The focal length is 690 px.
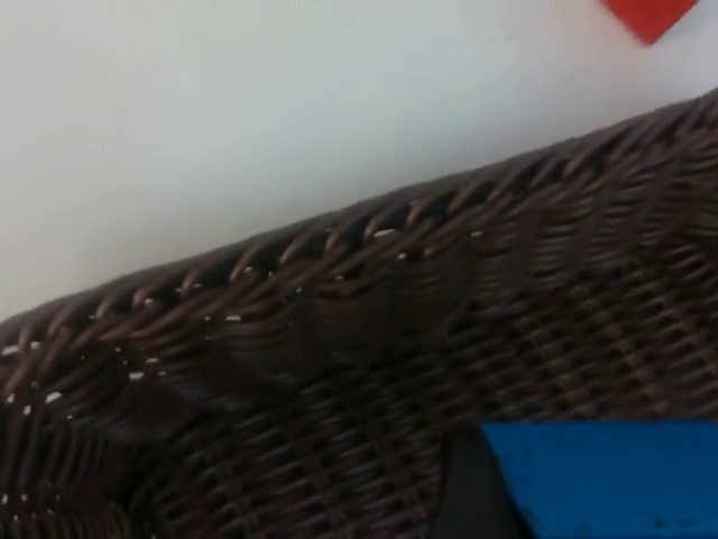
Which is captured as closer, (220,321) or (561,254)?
(220,321)

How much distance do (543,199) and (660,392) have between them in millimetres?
91

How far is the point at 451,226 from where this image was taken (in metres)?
0.174

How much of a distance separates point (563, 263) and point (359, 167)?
0.258 ft

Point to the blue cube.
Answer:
(611,477)

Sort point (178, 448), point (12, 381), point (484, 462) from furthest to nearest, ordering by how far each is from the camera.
point (178, 448)
point (12, 381)
point (484, 462)

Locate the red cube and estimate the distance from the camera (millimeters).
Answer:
(650, 17), 268 millimeters

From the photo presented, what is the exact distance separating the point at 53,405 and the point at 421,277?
0.321ft

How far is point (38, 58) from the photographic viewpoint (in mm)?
238

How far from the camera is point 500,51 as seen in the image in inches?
10.51

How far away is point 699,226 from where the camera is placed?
0.794ft

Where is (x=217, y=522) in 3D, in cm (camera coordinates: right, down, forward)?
(-4.2, 6.9, 19.9)

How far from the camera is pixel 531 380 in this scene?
8.86 inches

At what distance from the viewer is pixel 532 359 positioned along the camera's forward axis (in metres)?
0.227

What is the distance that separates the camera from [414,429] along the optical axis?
0.214m

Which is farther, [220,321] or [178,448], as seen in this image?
[178,448]

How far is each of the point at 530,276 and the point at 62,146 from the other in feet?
0.529

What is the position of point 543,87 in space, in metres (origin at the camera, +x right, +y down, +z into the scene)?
(0.069, -0.075, 0.267)

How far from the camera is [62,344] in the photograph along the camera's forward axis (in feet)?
0.502
